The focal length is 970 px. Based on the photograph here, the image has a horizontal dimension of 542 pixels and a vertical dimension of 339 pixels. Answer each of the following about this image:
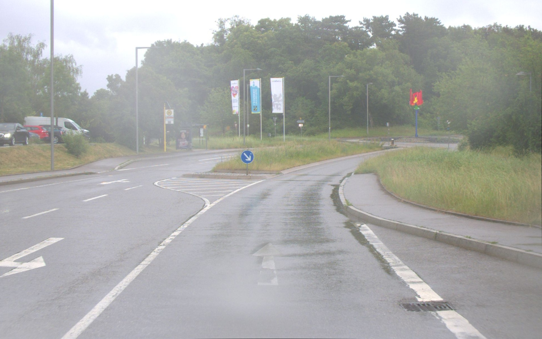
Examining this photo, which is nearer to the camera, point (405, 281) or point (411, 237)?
point (405, 281)

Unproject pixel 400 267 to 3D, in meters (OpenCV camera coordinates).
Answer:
(1.74, 1.33, 12.80)

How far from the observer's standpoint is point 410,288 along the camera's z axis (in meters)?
11.1

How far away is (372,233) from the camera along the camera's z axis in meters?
17.8

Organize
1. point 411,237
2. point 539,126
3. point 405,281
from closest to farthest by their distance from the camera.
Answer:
point 405,281 → point 411,237 → point 539,126

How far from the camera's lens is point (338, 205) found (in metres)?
25.6

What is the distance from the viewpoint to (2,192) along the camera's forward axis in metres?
27.8

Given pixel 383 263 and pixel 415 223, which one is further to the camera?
pixel 415 223

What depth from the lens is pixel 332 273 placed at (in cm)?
1199

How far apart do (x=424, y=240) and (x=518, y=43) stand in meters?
36.8

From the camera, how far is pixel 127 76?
7718 centimetres

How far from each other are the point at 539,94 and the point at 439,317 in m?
43.0

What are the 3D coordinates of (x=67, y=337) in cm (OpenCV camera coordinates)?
(-162, 137, 778)

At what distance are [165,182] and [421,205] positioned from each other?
49.8 feet

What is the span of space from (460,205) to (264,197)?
904 inches

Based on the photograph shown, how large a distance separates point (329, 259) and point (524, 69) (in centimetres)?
4211

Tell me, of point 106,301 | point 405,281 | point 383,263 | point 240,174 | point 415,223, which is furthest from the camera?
point 240,174

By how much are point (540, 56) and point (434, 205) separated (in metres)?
29.9

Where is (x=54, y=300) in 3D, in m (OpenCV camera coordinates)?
(-2.17, 1.36, 9.81)

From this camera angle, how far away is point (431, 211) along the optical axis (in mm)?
20727

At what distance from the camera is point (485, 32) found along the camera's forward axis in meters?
52.8

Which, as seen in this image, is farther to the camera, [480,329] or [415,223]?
[415,223]

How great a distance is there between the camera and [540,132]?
163 feet
